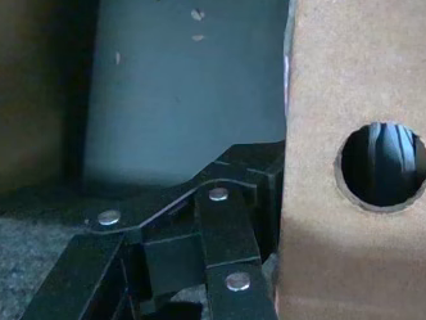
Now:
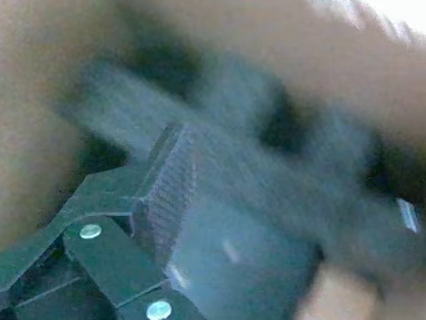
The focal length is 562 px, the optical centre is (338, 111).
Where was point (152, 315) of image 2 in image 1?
on the gripper
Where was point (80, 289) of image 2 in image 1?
on the gripper
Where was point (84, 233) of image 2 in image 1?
on the gripper
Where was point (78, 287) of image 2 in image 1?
on the gripper
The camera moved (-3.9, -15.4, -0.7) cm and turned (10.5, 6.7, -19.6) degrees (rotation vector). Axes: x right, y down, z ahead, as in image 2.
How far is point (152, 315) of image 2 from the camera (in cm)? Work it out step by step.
In image 1: it moves with the camera, so can't triangulate
Depth by eye ≈ 8.1 cm
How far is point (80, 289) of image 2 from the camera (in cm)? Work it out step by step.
In image 1: it moves with the camera, so can't triangulate
Depth by eye ≈ 9.8 cm
